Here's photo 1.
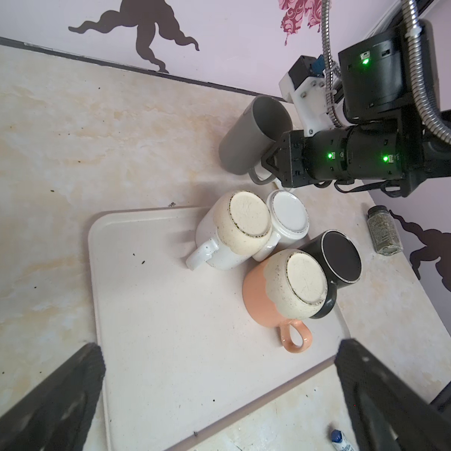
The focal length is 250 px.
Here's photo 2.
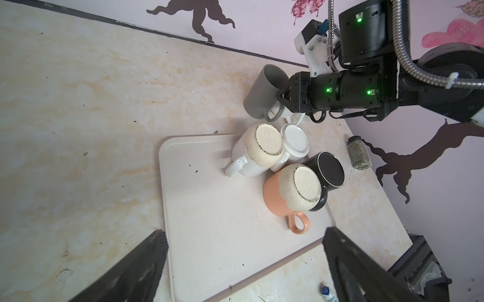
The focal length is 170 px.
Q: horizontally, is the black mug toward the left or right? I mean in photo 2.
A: right
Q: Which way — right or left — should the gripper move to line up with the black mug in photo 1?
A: right
